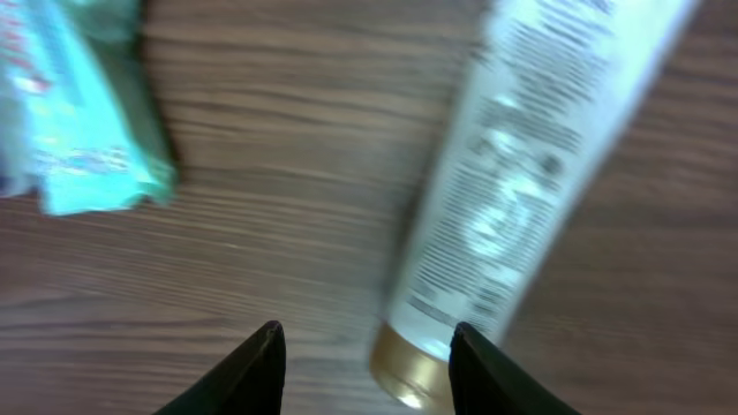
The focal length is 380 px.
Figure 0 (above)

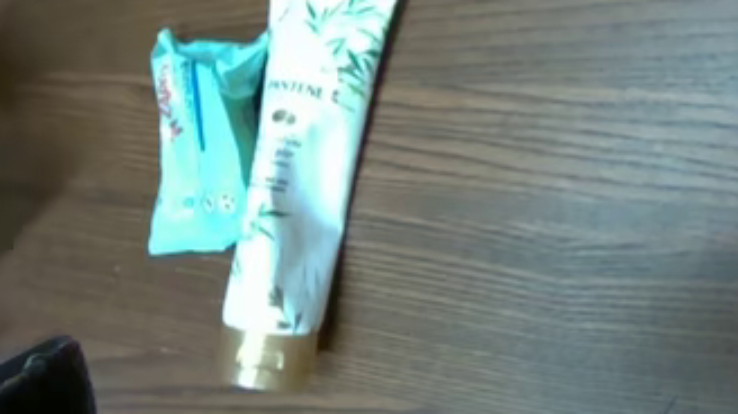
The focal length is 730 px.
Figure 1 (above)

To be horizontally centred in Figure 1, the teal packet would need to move right.
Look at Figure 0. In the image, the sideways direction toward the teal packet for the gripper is left.
